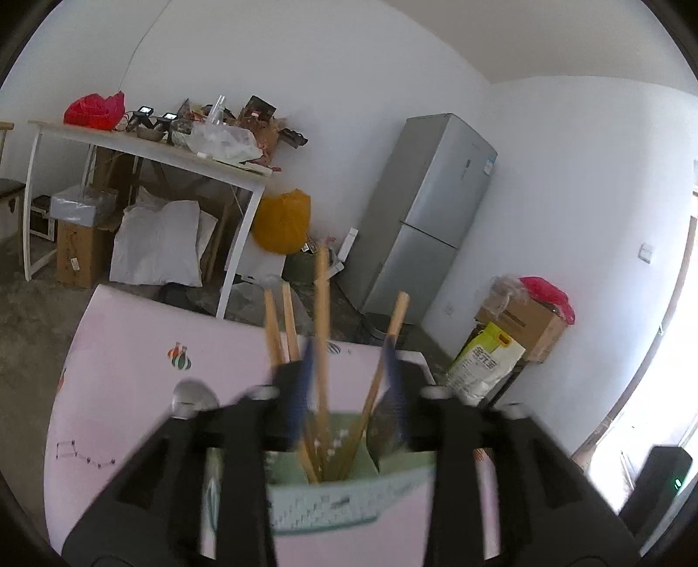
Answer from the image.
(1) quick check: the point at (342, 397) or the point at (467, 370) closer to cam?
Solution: point at (342, 397)
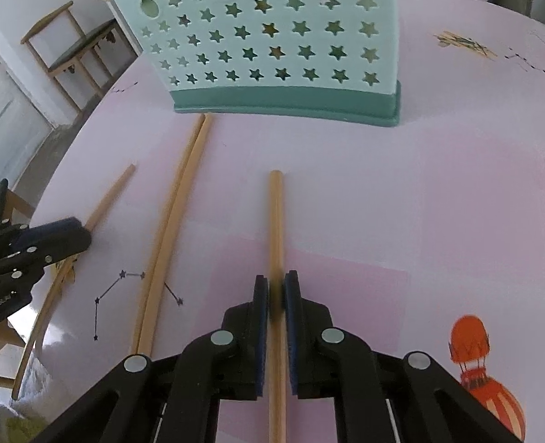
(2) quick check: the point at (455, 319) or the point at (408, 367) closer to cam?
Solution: point at (408, 367)
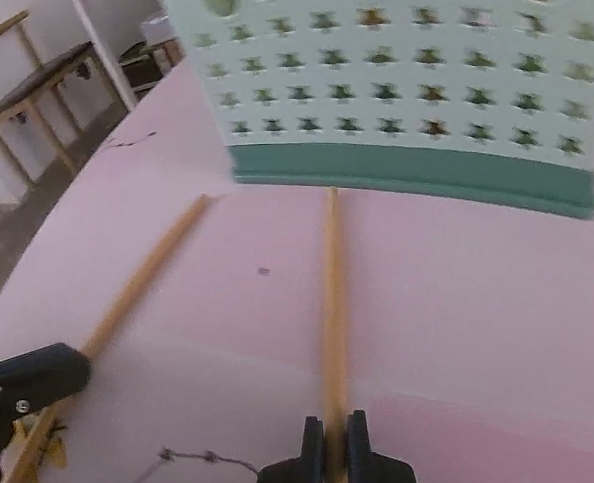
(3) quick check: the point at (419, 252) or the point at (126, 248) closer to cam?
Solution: point at (419, 252)
